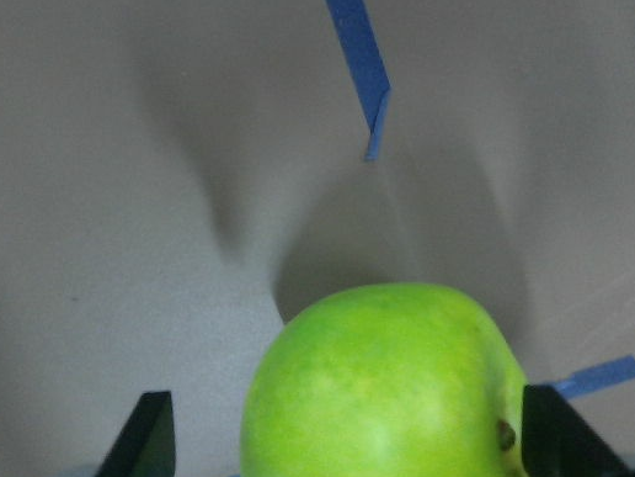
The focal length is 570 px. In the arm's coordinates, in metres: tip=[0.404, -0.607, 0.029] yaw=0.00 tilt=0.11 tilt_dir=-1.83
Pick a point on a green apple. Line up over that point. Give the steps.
Green apple: pixel (388, 388)
Spot straight below the gripper: (343, 401)
Error right in the image ≈ 0.009 m
Error up in the image ≈ 0.020 m
Image right, in the arm's axes = (cos(yaw), sin(yaw)) = (cos(0.00), sin(0.00)) = (1.000, 0.000)
Image up, in the arm's axes = (-sin(yaw), cos(yaw)) = (0.000, 1.000)
Move = error right · image right + error up · image up = 0.009 · (1.000, 0.000) + 0.020 · (0.000, 1.000) = (0.009, 0.020) m
New position = tip + move = (0.404, -0.607) + (0.009, 0.020) = (0.413, -0.587) m
Length of the move = √(0.009² + 0.020²) = 0.022 m
Already lined up (within 0.02 m)? 0.022 ≥ 0.02, so no
